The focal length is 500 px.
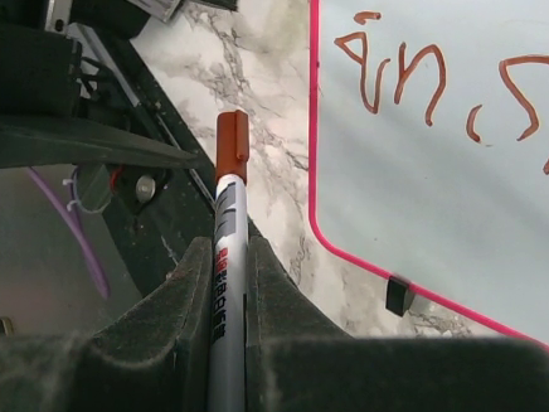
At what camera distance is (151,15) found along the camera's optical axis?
22.23 inches

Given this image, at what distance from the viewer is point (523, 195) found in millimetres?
253

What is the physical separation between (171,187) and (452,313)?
0.980 feet

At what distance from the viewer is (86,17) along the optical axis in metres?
0.51

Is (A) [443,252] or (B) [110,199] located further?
(B) [110,199]

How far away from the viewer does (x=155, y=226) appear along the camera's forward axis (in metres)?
0.52

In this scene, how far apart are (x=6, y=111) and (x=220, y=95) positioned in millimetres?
296

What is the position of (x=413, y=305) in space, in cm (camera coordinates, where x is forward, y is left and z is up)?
(35.4, -9.7, -7.0)

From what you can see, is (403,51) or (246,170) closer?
(246,170)

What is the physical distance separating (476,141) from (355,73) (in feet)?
0.26

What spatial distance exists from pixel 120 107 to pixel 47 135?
0.39 metres

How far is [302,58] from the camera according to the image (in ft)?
1.42

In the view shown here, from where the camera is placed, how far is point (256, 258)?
12.1 centimetres

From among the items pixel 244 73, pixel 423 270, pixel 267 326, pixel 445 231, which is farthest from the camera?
pixel 244 73

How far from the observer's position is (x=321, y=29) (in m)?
0.29

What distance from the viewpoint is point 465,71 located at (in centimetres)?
24.6

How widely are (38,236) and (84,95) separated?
200 millimetres

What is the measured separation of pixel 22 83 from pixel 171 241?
307 millimetres

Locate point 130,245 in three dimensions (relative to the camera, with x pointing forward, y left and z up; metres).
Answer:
(0.537, 0.158, -0.042)

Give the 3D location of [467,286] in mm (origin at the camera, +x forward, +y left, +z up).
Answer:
(298, -114, -47)

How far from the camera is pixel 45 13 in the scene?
0.21 meters

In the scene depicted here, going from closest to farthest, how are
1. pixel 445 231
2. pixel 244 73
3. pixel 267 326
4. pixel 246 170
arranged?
pixel 267 326
pixel 246 170
pixel 445 231
pixel 244 73

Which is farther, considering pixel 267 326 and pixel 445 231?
pixel 445 231
